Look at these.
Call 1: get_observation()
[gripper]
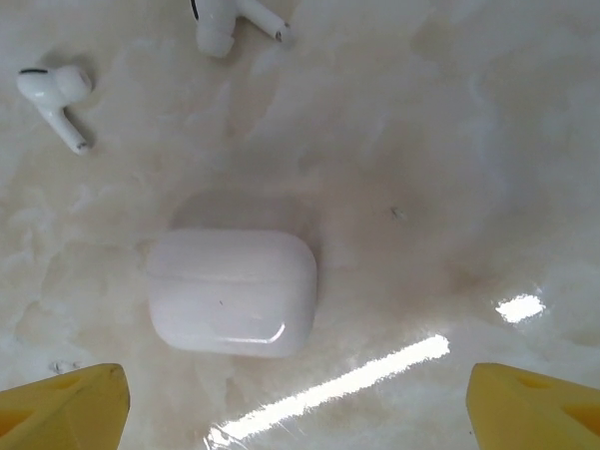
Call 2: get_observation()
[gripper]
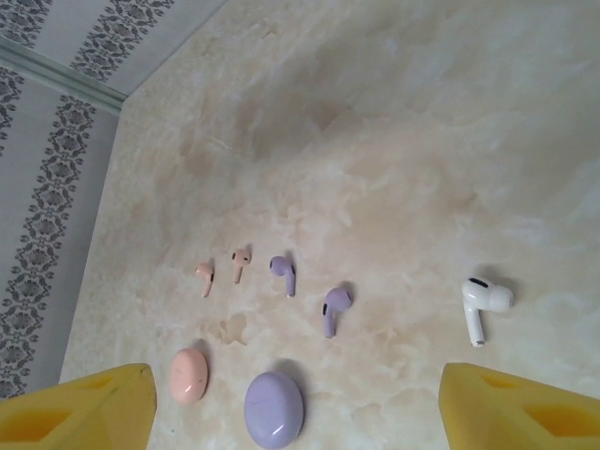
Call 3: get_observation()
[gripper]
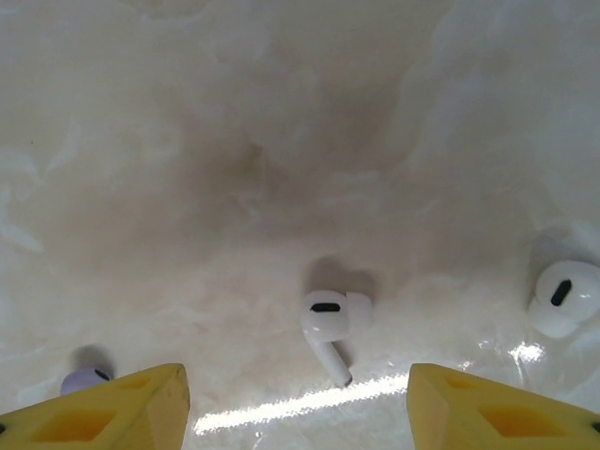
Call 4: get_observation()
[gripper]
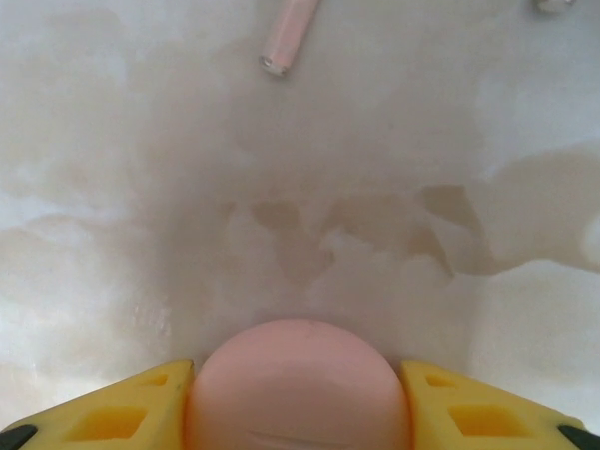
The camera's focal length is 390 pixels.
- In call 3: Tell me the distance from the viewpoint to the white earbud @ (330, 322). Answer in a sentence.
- It's roughly 0.112 m from the lens.
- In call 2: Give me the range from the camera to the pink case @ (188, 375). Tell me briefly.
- Depth: 0.338 m.
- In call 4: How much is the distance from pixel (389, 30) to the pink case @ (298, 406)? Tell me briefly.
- Somewhere around 0.074 m.
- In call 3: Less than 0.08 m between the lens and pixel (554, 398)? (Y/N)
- N
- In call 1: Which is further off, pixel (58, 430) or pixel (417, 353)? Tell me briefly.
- Pixel (417, 353), by depth.
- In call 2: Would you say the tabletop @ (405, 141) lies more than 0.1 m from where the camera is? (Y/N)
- Y
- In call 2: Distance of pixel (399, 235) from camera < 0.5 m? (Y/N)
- Y
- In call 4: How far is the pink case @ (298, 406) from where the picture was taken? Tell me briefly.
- 0.074 m or so.
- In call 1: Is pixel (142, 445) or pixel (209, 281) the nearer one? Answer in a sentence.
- Pixel (209, 281) is nearer.
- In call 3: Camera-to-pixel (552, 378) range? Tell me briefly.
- 0.119 m.
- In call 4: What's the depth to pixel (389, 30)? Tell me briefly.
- About 0.076 m.
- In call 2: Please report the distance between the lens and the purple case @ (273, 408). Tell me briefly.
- Roughly 0.252 m.
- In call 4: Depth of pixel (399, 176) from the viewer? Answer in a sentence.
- I'd say 0.083 m.
